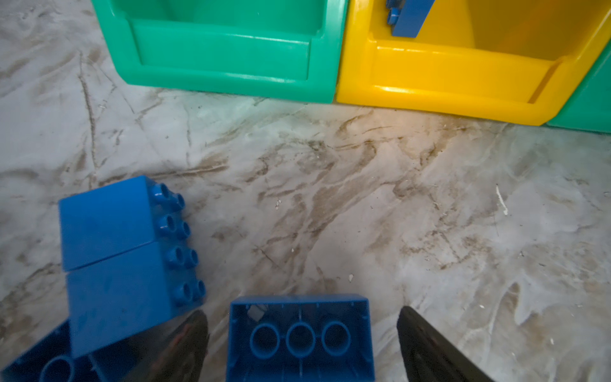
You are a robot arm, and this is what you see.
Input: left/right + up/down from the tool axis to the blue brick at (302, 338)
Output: Right by 0.000 meters, then down by 0.005 meters.
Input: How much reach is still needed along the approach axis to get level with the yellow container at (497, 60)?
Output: 0.062 meters.
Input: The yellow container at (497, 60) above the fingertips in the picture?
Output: Yes.
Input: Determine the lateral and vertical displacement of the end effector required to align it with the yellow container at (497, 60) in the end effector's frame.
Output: Right by 0.097 meters, then up by 0.098 meters.
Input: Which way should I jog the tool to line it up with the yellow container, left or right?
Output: Right.
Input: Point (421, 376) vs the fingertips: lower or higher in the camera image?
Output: Lower.
